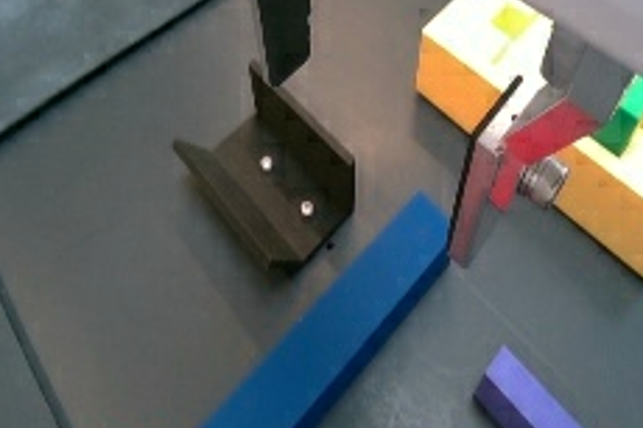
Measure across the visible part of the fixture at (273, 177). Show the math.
Physical size ≈ 11.7 cm
Opposite edges: (232, 135), (330, 236)
Size in pixels = √((330 - 232)² + (236 - 135)²) = 141 px
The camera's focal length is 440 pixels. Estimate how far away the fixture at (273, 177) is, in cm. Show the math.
Depth = focal length · physical size / size in pixels = 440 · 11.7 / 141 = 36.5 cm
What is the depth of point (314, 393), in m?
0.259
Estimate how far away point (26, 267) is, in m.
0.338
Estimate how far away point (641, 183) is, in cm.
30.3
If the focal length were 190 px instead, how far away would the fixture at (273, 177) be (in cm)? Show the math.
Depth = focal length · physical size / size in pixels = 190 · 11.7 / 141 = 15.8 cm
